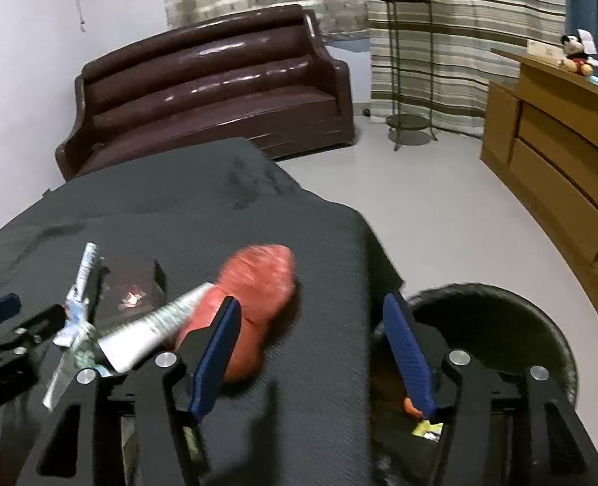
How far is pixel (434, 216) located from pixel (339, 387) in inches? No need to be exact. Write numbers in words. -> Forty-five inches
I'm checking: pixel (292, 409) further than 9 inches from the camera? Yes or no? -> No
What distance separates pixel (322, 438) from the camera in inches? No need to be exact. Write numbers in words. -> Five inches
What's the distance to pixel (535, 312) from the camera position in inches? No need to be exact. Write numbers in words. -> Nine inches
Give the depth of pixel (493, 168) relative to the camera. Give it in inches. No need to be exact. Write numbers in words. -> Fifty-one inches
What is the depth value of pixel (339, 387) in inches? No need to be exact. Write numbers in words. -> Six inches
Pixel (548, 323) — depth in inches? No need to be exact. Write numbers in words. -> Eight inches
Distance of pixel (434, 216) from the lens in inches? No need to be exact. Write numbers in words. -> Forty-five inches
